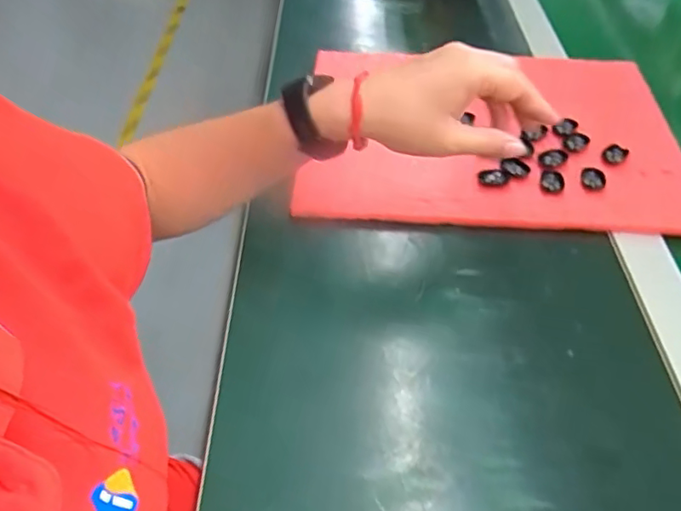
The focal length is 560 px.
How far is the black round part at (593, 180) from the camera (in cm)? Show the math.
Edge pixels: (580, 179), (606, 179)
True span ≈ 2.2 cm
Span in the image = 606 - 580 = 26 px
Distance = focal length * true span / span in the image = 560 * 2.2 / 26 = 47.4 cm
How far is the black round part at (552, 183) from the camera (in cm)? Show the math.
Edge pixels: (539, 182), (564, 182)
True span ≈ 2.2 cm
Span in the image = 564 - 539 = 25 px
Distance = focal length * true span / span in the image = 560 * 2.2 / 25 = 49.3 cm
